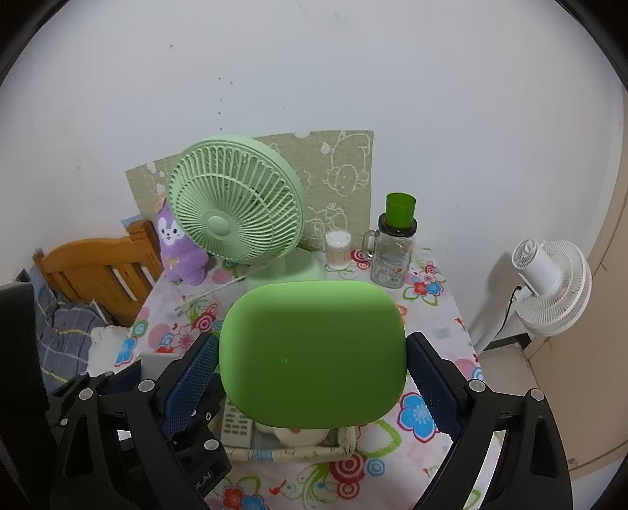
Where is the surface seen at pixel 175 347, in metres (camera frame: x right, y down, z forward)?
(-0.267, 0.154, 0.400)

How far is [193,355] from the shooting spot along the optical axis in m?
0.086

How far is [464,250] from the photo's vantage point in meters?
0.589

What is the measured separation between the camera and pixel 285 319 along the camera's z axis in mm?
110

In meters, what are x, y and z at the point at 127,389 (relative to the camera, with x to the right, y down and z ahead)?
(-0.134, 0.087, 0.120)

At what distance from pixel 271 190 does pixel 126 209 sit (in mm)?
532

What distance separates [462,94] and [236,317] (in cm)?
55.9

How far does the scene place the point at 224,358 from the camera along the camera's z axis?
4.09 inches

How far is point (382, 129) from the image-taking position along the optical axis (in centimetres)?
40.6

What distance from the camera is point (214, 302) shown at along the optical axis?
0.485 metres

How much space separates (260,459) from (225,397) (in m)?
0.141

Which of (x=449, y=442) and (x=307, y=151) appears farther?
(x=307, y=151)

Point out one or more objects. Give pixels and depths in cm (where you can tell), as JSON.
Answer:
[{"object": "white floor fan", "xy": [550, 286]}, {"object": "rounded green case", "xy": [312, 355], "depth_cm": 10.3}]

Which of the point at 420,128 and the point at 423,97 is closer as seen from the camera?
the point at 423,97

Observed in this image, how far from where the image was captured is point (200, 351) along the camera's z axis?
0.091 meters

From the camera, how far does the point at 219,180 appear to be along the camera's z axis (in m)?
0.259

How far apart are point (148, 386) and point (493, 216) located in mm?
732
